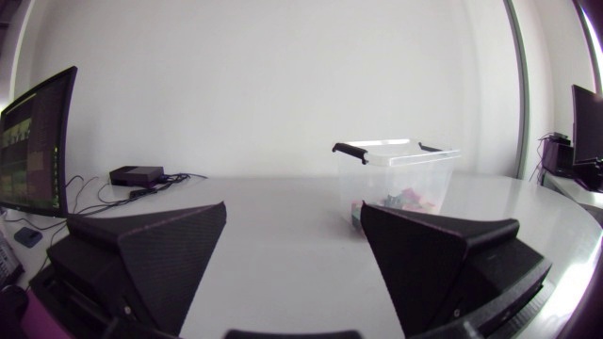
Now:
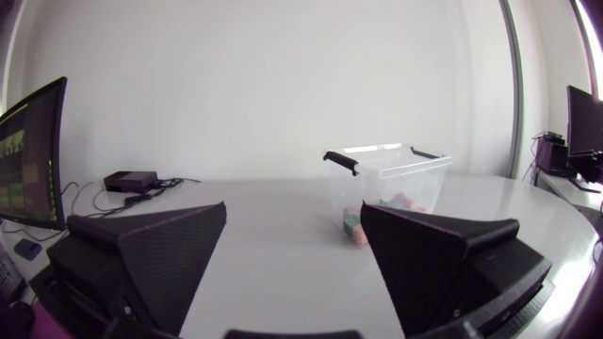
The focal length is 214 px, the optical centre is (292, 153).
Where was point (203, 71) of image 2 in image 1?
[211, 67]
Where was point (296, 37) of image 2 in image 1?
[304, 34]
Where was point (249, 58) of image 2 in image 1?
[257, 55]
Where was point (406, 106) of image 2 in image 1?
[414, 105]
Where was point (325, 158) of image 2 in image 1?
[334, 150]
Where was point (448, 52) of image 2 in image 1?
[454, 51]
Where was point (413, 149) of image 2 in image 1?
[421, 144]
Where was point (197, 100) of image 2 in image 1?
[205, 95]
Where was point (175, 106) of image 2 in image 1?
[183, 102]
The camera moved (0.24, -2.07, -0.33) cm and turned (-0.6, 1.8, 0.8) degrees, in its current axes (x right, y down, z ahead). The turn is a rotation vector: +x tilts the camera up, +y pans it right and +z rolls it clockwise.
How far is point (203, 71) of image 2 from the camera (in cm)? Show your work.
In image 1: (211, 67)
Lens distortion: too large to triangulate
Estimated depth ≈ 71.6 cm
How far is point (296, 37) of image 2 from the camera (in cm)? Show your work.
In image 1: (304, 34)
Lens distortion: too large to triangulate
Estimated depth ≈ 70.4 cm
